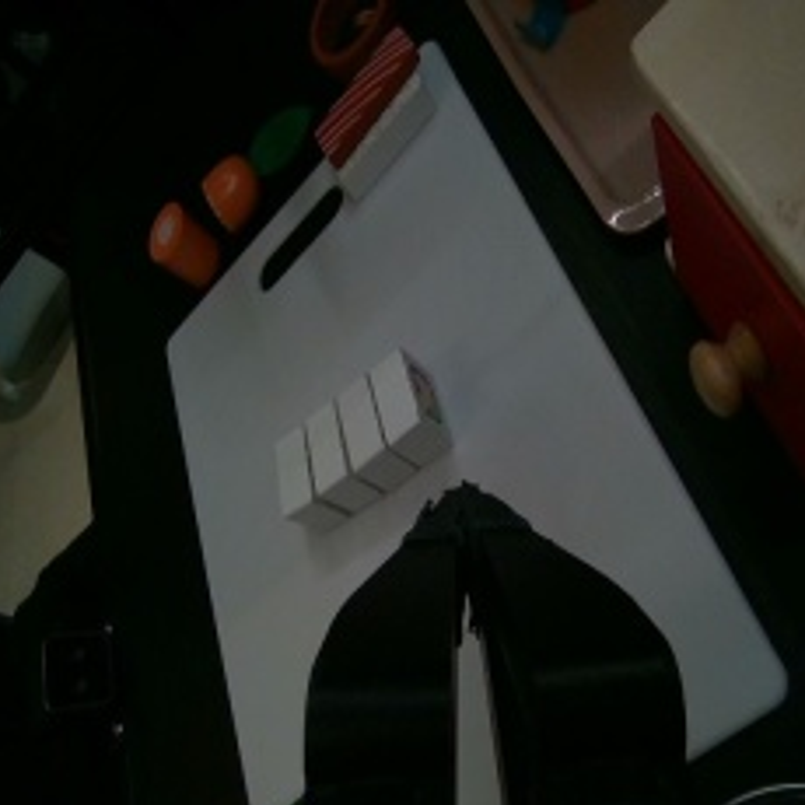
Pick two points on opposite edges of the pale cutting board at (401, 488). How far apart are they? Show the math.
Real size ≈ 27.9 cm
Edge pixels: (212, 593), (613, 372)
Size in the image = √((613 − 212)² + (593 − 372)²) = 458 px
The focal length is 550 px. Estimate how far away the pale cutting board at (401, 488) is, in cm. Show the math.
Depth = focal length × real size / size in the image = 550 × 27.9 / 458 = 33.5 cm
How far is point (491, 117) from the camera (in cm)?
34.6
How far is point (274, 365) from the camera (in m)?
0.390
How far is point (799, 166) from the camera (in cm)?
15.3
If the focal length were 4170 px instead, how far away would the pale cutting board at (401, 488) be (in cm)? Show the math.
Depth = focal length × real size / size in the image = 4170 × 27.9 / 458 = 254.0 cm
